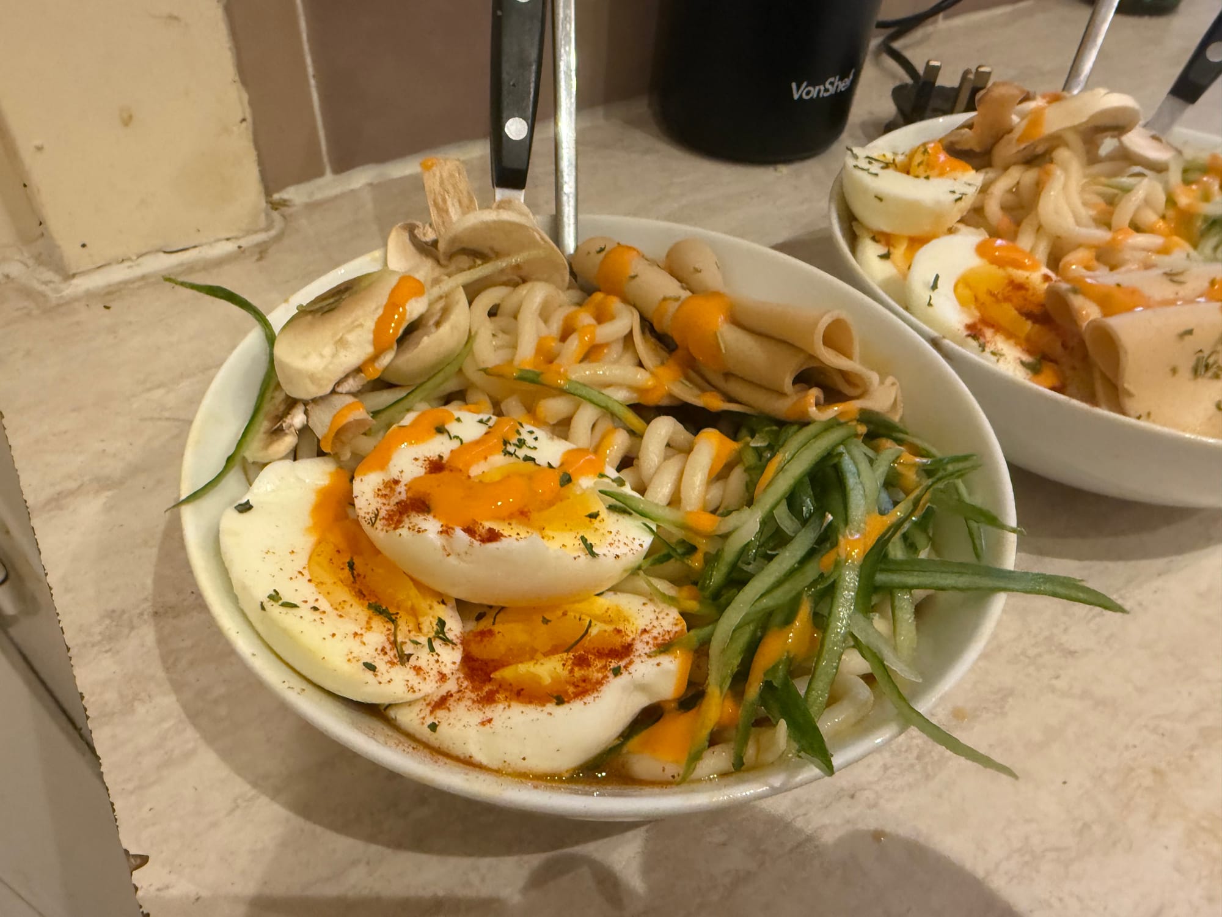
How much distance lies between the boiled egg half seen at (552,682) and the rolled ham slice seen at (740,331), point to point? about 9.9 cm
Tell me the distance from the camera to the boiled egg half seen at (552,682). about 20.6 cm
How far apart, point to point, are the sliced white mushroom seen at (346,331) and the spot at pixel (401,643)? about 7.2 cm
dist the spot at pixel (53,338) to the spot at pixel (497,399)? about 15.6 cm
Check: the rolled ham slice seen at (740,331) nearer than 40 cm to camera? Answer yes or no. yes
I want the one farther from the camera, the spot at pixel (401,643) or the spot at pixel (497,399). the spot at pixel (497,399)
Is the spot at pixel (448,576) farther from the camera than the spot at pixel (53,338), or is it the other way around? the spot at pixel (53,338)
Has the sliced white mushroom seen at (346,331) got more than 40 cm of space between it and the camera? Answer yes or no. no
